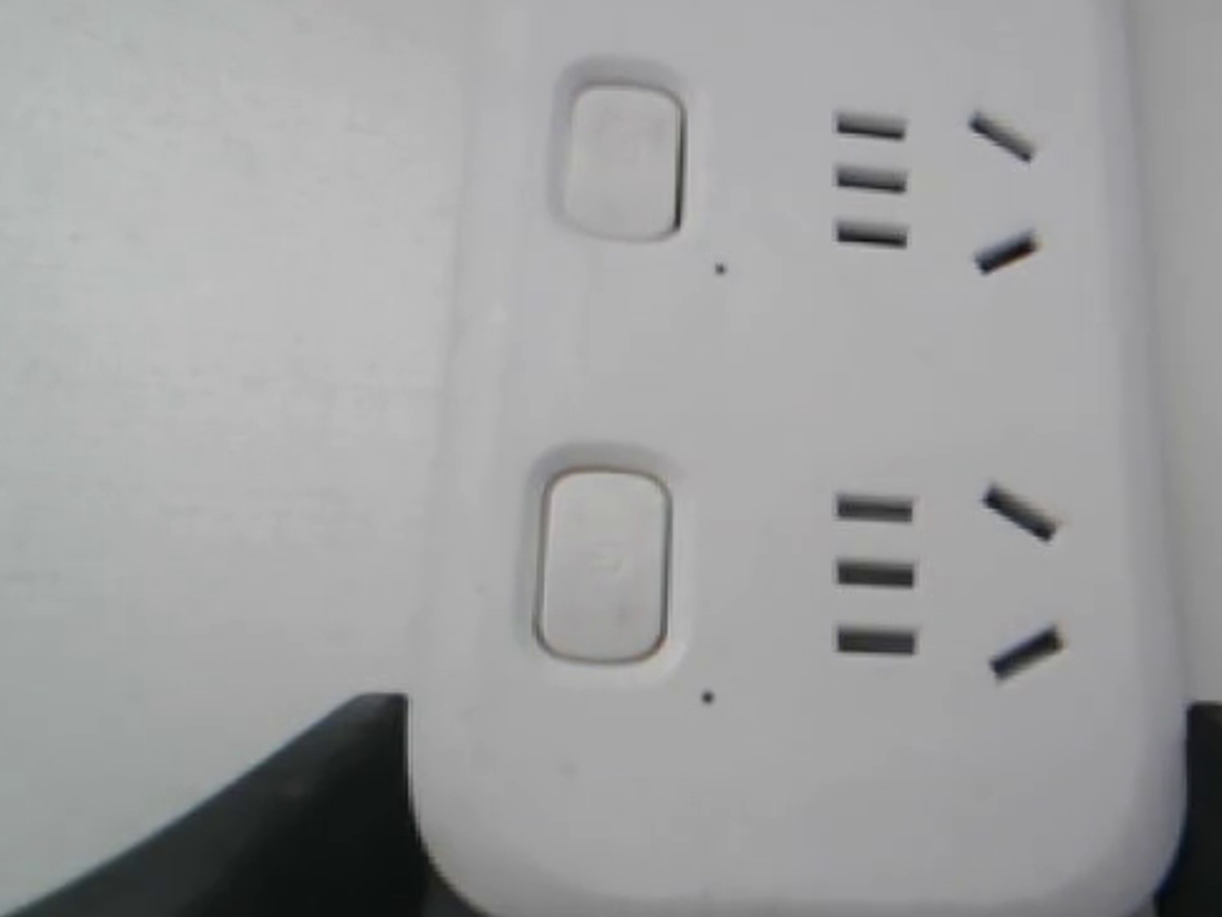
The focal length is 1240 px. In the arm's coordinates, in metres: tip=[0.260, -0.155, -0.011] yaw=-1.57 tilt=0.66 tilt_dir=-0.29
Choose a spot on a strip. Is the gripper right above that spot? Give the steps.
Strip: at (792, 804)
Spot straight below the gripper: (803, 849)
Error right in the image ≈ -0.007 m
Error up in the image ≈ 0.003 m
Image right, in the arm's axes = (cos(yaw), sin(yaw)) = (cos(-1.57), sin(-1.57)) = (0.001, -1.000)
Image up, in the arm's axes = (-sin(yaw), cos(yaw)) = (1.000, 0.001)
Move = error right × image right + error up × image up = -0.007 × (0.001, -1.000) + 0.003 × (1.000, 0.001) = (0.003, 0.007) m
New position = tip + move = (0.260, -0.155) + (0.003, 0.007) = (0.263, -0.148) m
Length of the move = √(0.003² + 0.007²) = 0.008 m
Lined up (within 0.02 m)? 0.008 < 0.02, so yes
